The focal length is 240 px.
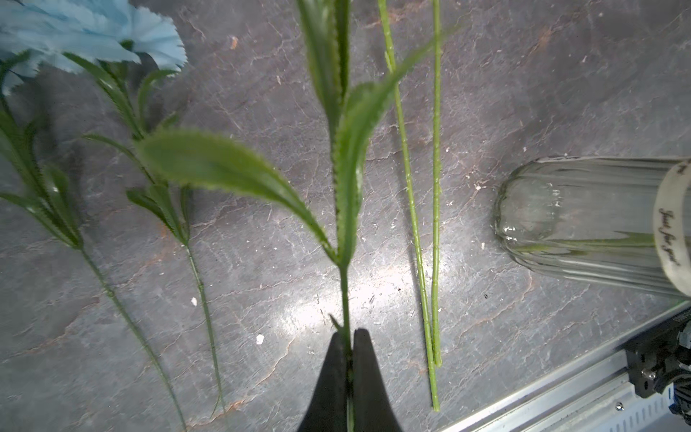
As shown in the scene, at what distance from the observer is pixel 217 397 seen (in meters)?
0.201

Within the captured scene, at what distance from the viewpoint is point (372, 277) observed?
0.222 m

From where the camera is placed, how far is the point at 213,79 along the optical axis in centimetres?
18.3

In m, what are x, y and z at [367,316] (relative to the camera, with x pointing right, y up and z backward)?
(0.017, -0.093, -0.224)

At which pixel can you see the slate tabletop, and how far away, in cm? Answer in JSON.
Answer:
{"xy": [523, 93], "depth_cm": 24.3}

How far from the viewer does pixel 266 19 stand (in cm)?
18.8

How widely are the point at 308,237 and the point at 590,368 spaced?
1.212 feet

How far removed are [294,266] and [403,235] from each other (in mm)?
102

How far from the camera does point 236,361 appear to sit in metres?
0.202

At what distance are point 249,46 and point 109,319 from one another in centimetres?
22.1

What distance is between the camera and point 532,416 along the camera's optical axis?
0.906 feet

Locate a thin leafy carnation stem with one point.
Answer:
(344, 291)

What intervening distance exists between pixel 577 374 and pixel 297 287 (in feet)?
1.136

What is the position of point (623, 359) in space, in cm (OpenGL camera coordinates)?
(34.3, -17.6, -30.1)

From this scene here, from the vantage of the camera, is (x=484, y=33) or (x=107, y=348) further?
(x=484, y=33)

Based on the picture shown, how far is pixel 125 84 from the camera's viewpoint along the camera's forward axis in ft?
0.508

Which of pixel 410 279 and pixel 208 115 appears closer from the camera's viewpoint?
pixel 208 115

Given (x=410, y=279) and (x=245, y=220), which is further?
(x=410, y=279)

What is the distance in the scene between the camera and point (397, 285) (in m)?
0.228
